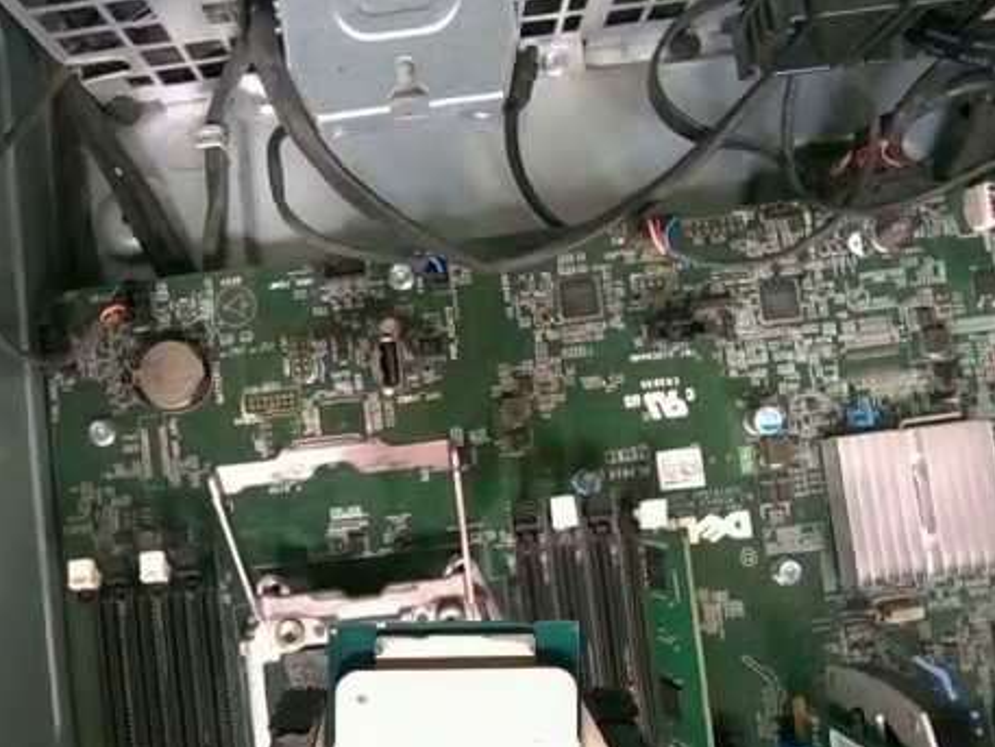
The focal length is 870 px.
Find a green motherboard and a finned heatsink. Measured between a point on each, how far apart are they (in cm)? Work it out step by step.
Green motherboard: at (645, 414), depth ≈ 25.3 cm
Finned heatsink: at (917, 495), depth ≈ 23.8 cm
Offset in the image plane ≈ 7.5 cm
Depth offset = 25.3 - 23.8 = 1.5 cm
Straight-line distance = sqrt(offset in the image plane^2 + depth offset^2) = sqrt(7.5^2 + 1.5^2) = 7.6 cm
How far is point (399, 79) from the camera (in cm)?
17.9
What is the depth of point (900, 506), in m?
0.237
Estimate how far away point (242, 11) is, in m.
0.204
